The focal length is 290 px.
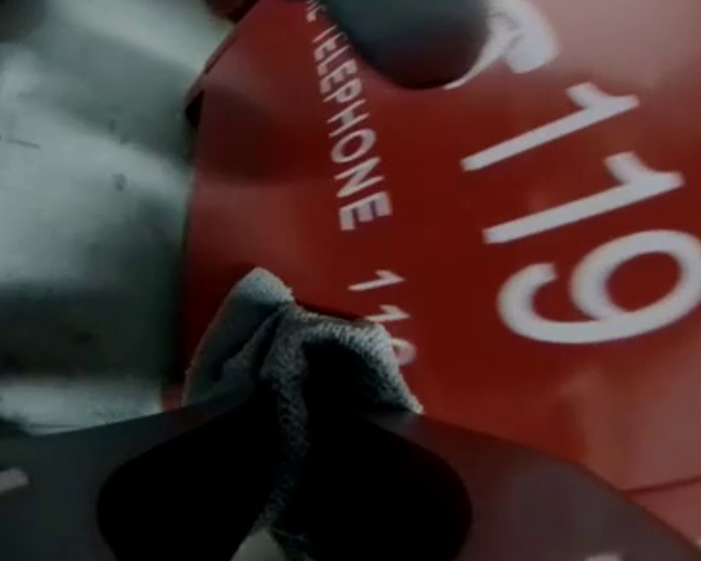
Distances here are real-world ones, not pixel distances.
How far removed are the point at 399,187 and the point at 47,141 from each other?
10.47 inches

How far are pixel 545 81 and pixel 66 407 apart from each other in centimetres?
29.4

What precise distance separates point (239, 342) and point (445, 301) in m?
0.09

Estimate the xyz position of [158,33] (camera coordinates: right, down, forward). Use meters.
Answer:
(-0.219, -0.296, 0.227)

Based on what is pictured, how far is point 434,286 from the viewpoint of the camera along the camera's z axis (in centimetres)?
9.1

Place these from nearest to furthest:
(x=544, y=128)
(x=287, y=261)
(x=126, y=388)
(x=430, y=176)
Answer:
1. (x=544, y=128)
2. (x=430, y=176)
3. (x=287, y=261)
4. (x=126, y=388)

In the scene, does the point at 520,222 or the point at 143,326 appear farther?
the point at 143,326

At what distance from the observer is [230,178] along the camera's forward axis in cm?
16.9

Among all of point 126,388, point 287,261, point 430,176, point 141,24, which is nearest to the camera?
point 430,176

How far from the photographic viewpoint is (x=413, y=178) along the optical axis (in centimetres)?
9.7

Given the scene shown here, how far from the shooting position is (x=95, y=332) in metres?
0.16

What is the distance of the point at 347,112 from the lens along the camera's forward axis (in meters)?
0.12

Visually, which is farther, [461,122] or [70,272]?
[70,272]

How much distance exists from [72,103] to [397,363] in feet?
1.04

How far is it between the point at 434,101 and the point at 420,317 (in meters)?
0.07

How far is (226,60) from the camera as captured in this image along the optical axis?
0.650 feet

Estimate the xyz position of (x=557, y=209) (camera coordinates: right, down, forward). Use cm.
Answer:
(5.6, -1.8, 7.1)

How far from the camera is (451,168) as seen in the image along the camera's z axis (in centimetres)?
8.9

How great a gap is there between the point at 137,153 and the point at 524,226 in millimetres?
281

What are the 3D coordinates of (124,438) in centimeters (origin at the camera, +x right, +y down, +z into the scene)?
(-4.9, 3.8, 5.0)

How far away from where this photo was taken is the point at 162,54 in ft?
0.75

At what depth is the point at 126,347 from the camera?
173 millimetres

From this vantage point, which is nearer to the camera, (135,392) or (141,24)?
(135,392)
